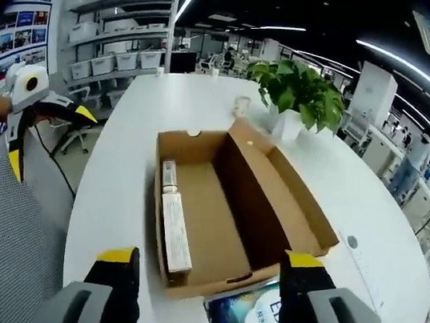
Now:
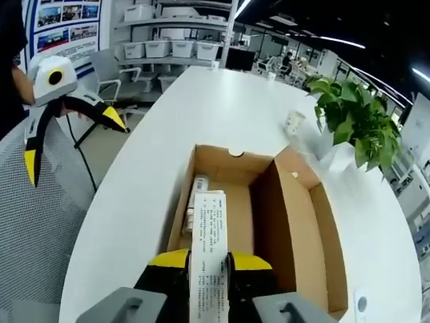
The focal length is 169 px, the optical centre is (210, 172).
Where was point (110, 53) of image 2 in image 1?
[59, 76]
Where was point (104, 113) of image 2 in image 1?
[76, 111]
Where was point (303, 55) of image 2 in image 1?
[245, 48]
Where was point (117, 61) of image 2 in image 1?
[65, 83]
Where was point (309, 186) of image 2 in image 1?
[266, 151]
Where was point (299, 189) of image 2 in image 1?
[258, 154]
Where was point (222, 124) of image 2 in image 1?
[176, 119]
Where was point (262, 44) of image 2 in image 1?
[202, 44]
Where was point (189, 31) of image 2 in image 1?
[130, 43]
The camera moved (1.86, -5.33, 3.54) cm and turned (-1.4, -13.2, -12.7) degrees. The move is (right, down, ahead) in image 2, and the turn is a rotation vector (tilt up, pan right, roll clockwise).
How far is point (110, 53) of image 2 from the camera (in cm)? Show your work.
Match in image 1: (59, 76)
Lens distortion: too large to triangulate
Depth by eye ≈ 140.1 cm
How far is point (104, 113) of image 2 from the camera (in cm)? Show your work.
Match in image 1: (76, 111)
Lens distortion: too large to triangulate
Depth by eye ≈ 20.7 cm
